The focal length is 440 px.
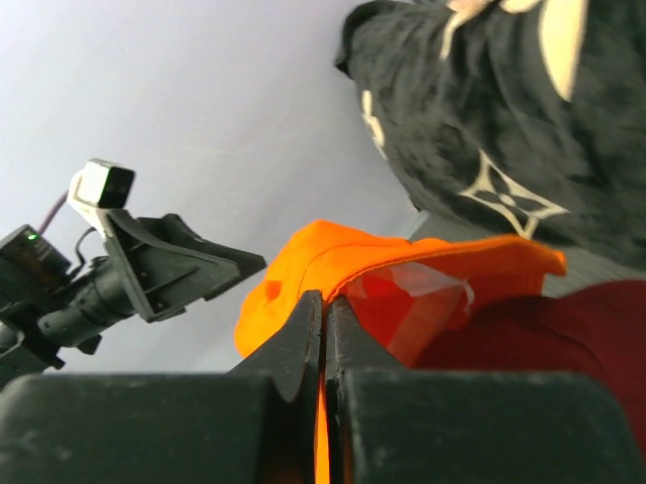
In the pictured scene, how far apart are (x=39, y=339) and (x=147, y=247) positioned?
0.160 meters

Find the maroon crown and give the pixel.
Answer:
(616,353)

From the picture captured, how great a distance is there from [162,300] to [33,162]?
0.471 metres

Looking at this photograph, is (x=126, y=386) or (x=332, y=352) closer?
(x=126, y=386)

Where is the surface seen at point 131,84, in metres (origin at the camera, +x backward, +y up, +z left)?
(-0.674, 0.242, 0.293)

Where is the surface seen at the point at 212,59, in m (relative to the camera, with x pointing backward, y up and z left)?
(-0.692, 0.287, 0.174)

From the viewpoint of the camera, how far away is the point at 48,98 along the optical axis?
0.653 meters

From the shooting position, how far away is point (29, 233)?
1.266 feet

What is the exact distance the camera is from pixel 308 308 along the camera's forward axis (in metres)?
0.122

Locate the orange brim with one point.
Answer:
[343, 257]

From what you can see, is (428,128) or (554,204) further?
(428,128)

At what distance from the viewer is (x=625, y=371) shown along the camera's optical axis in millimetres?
201

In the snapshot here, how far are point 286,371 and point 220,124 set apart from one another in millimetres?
704

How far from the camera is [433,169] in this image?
0.568m

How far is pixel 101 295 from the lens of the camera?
0.402 meters

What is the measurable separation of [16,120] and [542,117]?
0.705 meters

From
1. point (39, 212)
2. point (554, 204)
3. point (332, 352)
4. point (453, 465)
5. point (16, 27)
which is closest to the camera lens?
point (453, 465)

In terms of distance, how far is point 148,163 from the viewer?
721 mm

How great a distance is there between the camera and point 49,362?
42.1 centimetres
